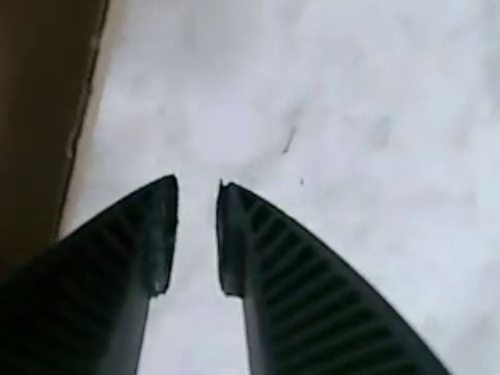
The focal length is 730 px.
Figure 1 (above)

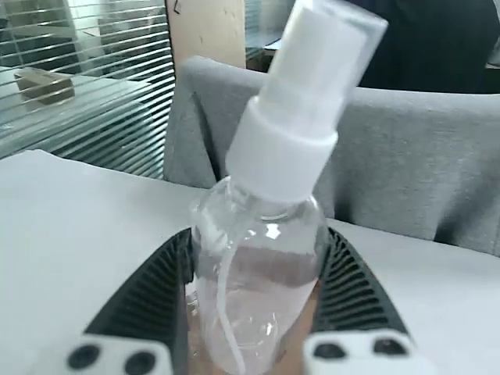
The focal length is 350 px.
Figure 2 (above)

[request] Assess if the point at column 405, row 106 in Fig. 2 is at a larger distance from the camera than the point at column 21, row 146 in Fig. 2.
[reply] no
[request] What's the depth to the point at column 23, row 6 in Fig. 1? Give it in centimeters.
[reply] 14.5 cm
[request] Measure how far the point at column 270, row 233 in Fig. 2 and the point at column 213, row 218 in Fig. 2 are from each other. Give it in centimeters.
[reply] 2.0 cm
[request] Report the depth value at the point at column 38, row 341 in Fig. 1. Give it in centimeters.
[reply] 9.6 cm
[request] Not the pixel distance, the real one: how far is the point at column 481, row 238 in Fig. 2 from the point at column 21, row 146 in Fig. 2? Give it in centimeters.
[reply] 86.7 cm
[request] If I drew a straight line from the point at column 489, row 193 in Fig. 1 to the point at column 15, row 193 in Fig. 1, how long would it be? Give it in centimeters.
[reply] 10.5 cm
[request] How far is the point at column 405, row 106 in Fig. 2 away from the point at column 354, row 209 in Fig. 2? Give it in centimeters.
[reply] 14.9 cm
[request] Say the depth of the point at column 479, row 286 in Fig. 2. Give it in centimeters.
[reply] 40.1 cm
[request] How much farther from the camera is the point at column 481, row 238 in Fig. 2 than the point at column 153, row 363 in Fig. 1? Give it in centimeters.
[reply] 26.2 cm
